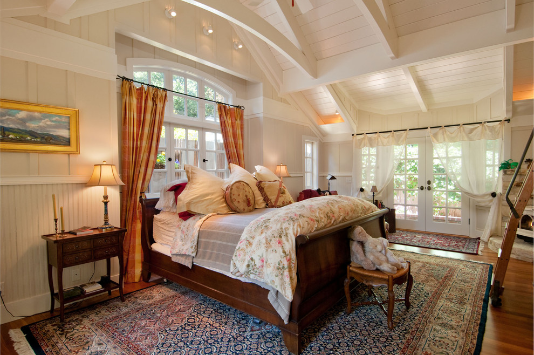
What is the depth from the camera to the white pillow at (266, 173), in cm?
368.6
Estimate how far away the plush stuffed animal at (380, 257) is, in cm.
226.8
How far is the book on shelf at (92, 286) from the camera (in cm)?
265.0
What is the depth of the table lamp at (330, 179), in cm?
600.8
